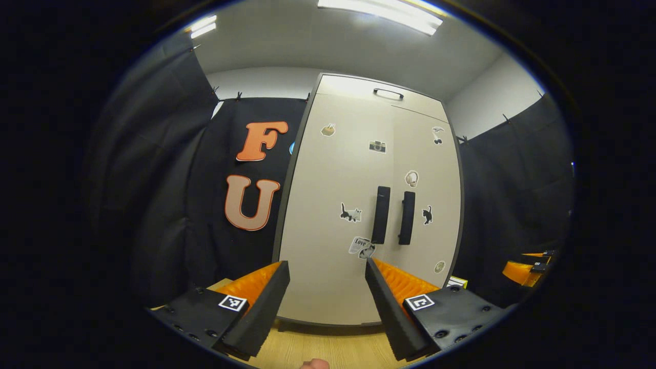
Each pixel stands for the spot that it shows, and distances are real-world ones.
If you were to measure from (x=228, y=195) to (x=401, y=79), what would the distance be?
2.357 m

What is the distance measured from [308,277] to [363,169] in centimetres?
33.8

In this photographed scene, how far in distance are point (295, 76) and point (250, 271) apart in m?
2.206

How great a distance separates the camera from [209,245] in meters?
0.728

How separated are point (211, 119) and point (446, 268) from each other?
146.0 centimetres

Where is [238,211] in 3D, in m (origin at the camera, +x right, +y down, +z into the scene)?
(-0.475, 0.145, 0.777)

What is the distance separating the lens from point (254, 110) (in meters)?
0.955

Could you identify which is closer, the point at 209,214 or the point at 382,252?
the point at 382,252

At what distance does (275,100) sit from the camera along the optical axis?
0.997 meters

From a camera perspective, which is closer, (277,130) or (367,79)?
(367,79)

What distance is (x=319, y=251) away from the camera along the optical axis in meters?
0.360

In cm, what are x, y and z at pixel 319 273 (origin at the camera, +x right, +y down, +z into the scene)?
(-1.8, 23.7, 34.8)

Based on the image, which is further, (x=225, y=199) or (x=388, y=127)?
(x=225, y=199)

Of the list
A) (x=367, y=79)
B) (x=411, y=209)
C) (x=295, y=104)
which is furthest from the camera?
(x=295, y=104)

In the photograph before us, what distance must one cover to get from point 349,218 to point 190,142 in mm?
925

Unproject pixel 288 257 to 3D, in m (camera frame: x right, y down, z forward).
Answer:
(-0.093, 0.191, 0.359)

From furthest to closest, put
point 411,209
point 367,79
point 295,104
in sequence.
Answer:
point 295,104 > point 367,79 > point 411,209

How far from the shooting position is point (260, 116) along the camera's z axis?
0.939 metres

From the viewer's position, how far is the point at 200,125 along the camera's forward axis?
27.79 inches

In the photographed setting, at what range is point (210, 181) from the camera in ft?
2.495

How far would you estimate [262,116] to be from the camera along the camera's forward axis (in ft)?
3.096

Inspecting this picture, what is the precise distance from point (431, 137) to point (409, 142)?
0.099m

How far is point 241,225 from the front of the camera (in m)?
0.773
